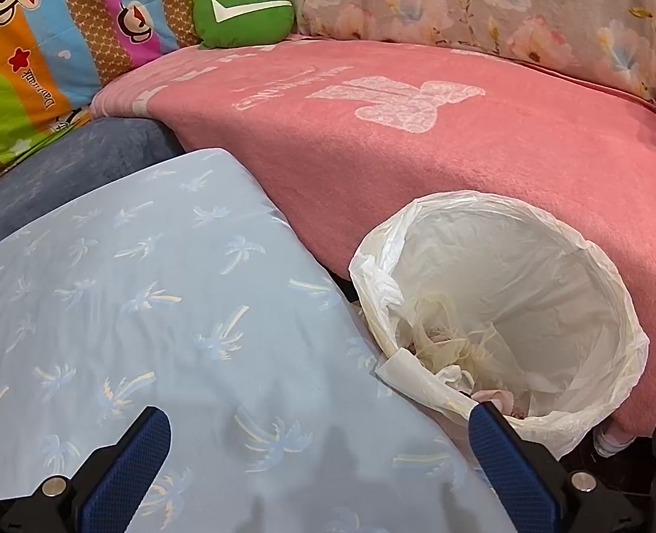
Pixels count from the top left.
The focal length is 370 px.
the spot at 300,153 camera depth: 19.4 inches
distance between the spot at 170,81 and the spot at 528,244: 33.4 inches
farther from viewpoint the spot at 170,81 vs the spot at 501,350: the spot at 170,81
foreground pick, the spot at 230,443 vs the spot at 528,244: the spot at 230,443
the spot at 138,135 range from camera: 27.9 inches
the spot at 206,303 camera distance: 11.4 inches
